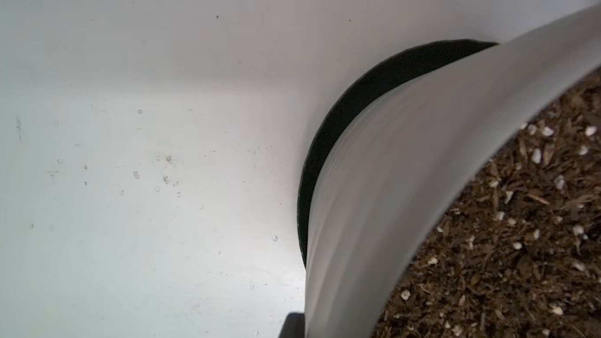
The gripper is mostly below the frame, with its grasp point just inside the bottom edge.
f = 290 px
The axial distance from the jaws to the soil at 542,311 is 0.031 metres.
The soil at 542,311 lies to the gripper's right.
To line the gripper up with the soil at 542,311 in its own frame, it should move 0.104 metres to the right and 0.034 metres down.
